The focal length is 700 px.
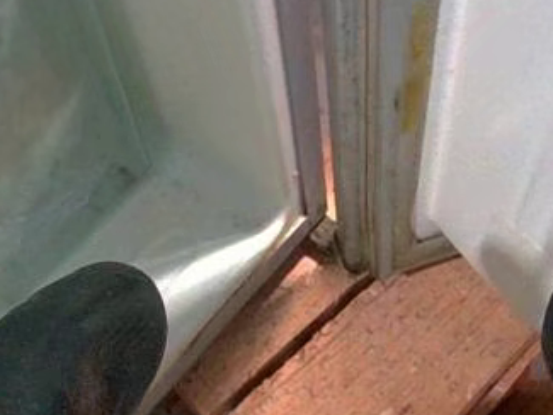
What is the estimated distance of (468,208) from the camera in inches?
11.70

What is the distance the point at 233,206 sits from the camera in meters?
0.382

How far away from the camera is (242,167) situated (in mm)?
371

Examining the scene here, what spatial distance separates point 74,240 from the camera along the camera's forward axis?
37.6cm

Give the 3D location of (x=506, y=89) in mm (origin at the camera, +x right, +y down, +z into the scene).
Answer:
(76, -39, 226)

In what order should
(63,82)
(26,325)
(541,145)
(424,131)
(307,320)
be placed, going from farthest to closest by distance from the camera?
(307,320), (63,82), (424,131), (541,145), (26,325)

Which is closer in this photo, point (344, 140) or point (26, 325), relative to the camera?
point (26, 325)

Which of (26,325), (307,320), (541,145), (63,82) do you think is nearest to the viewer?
(26,325)

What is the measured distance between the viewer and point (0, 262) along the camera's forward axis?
1.168 feet

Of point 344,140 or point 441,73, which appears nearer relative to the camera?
point 441,73

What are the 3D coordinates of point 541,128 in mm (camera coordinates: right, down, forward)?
(87, -26, 220)

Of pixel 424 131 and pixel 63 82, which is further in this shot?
pixel 63 82

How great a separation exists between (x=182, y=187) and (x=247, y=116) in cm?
7.9

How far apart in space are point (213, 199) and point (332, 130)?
0.335 feet

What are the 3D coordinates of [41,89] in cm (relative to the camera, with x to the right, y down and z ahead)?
(-10.8, -5.4, 32.6)

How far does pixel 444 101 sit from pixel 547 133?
0.172ft

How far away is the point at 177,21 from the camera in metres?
0.307

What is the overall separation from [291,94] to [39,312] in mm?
229

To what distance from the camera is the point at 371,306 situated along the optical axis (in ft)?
1.336

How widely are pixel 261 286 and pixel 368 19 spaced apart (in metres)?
0.211

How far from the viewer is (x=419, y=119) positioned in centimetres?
27.4

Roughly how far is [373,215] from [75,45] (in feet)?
0.537

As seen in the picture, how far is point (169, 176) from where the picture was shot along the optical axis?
396 millimetres
